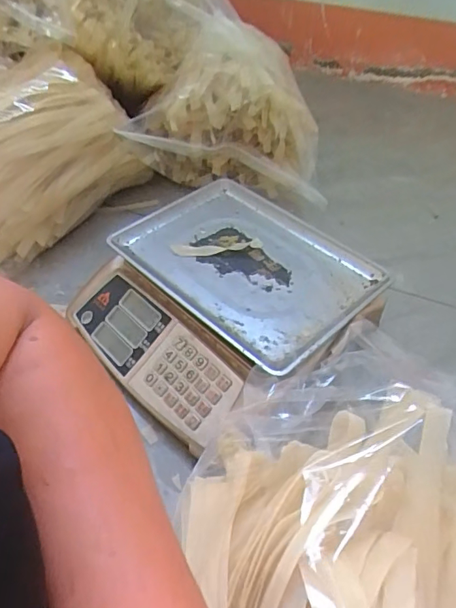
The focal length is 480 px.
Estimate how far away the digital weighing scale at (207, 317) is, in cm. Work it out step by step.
Endpoints: (121, 385), (317, 229)
Real size ≈ 35.5 cm
Apparent size = √((317 - 121)² + (385 - 229)²) = 251 px
Depth = focal length · real size / apparent size = 480 · 35.5 / 251 = 67.9 cm
